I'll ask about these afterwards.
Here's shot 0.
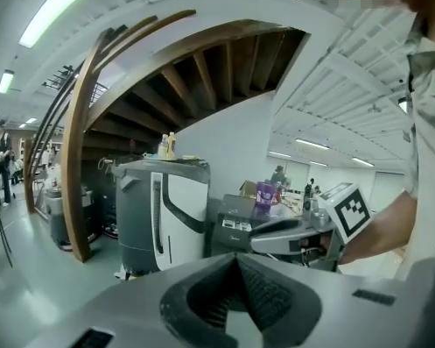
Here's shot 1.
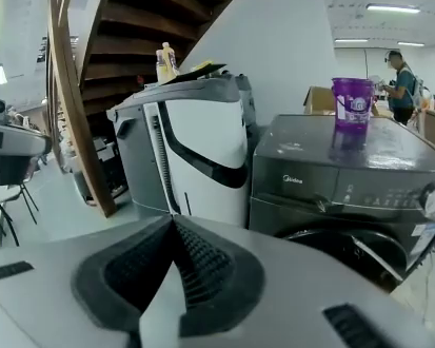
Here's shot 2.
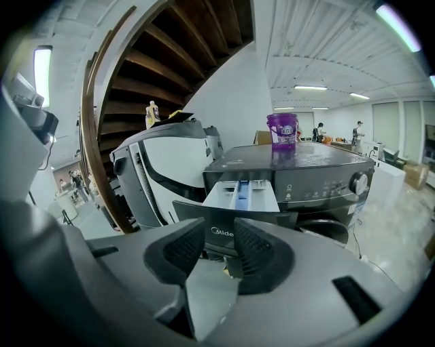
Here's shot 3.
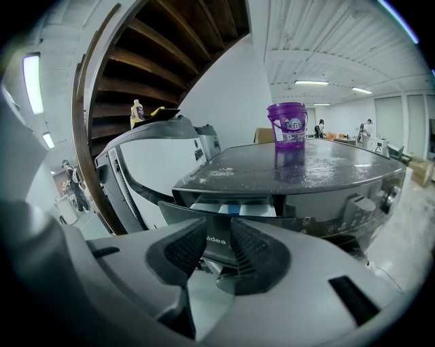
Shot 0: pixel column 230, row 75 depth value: 4 feet.
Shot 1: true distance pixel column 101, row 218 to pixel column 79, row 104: 4 feet.
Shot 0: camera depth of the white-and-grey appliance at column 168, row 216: 3 feet.
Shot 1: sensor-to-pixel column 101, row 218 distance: 4 feet.
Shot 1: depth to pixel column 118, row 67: 3 feet.
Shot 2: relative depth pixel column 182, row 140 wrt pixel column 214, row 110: -3 feet.
